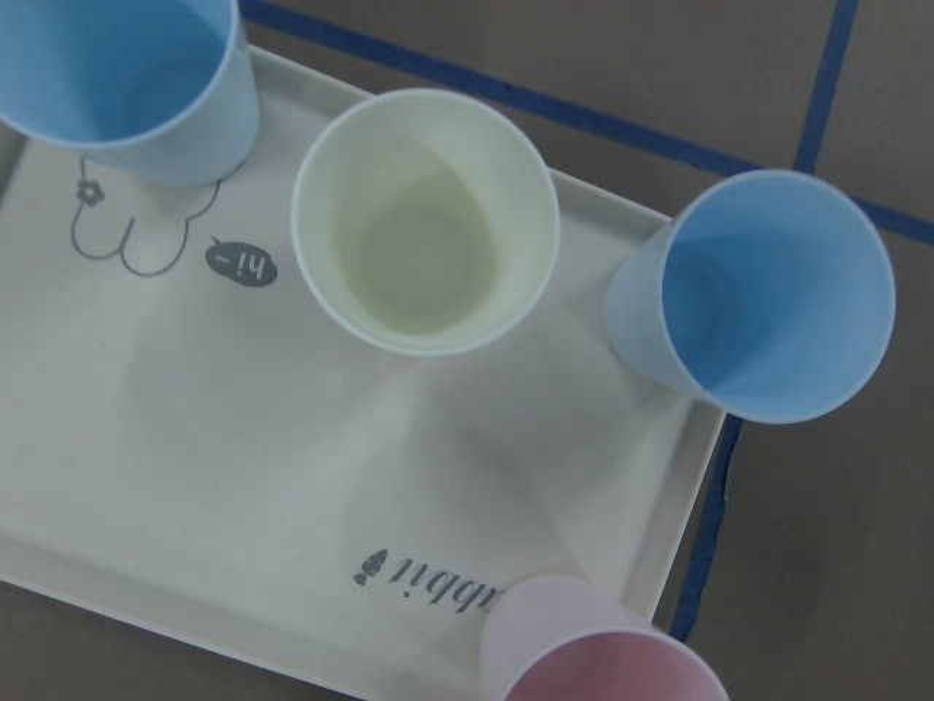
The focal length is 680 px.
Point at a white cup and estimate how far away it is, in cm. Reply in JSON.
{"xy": [426, 222], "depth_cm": 27.2}
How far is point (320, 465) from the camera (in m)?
0.27
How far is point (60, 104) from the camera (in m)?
0.22
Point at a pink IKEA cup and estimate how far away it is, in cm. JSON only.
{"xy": [559, 641], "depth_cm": 19.3}
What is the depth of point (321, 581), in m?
0.27
